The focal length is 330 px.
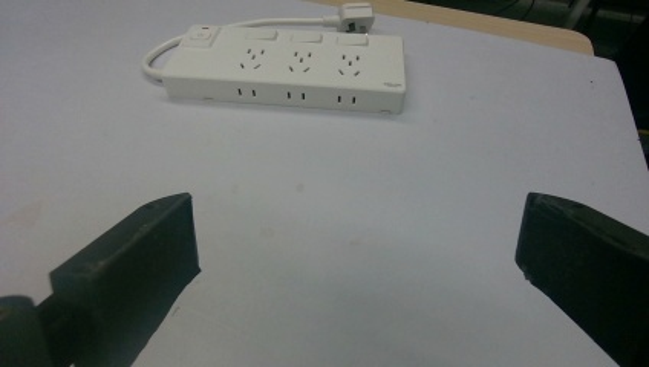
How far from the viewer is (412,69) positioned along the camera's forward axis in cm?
33.2

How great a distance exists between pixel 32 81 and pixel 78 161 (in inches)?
5.34

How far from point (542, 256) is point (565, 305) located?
0.038 feet

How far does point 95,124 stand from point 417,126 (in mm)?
276

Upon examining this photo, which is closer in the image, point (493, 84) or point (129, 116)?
point (129, 116)

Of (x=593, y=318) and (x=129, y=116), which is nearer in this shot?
(x=593, y=318)

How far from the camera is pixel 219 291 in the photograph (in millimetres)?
198

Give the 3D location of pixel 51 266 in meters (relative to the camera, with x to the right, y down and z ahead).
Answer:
(-0.171, 0.053, 0.206)

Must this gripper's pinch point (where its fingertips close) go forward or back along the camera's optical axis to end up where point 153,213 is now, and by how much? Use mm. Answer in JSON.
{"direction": "back", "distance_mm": 37}

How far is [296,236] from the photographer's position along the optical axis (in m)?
0.221

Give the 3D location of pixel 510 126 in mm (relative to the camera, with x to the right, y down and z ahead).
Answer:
(160, -49, 285)

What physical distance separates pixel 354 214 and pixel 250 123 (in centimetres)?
12.5

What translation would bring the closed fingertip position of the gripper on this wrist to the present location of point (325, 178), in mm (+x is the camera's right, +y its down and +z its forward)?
(-8, -10, 138)

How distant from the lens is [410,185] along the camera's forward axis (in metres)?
0.246

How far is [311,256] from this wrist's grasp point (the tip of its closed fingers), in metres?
0.109

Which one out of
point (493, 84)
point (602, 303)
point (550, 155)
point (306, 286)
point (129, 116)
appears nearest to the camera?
point (602, 303)

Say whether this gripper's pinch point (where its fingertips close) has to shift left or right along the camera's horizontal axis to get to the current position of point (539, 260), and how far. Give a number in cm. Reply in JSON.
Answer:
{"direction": "right", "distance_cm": 4.5}

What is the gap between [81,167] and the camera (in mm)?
255

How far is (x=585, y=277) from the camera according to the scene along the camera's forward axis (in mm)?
71

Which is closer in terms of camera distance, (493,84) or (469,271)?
(469,271)

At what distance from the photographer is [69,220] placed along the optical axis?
0.742ft

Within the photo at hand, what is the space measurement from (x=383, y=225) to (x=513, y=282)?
86 millimetres

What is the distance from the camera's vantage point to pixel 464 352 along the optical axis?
0.179m

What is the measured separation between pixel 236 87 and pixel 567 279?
0.272m

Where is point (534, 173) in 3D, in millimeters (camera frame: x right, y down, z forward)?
(162, -7, 254)

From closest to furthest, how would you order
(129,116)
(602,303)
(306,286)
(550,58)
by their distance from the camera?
1. (602,303)
2. (306,286)
3. (129,116)
4. (550,58)

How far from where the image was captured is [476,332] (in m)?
0.185
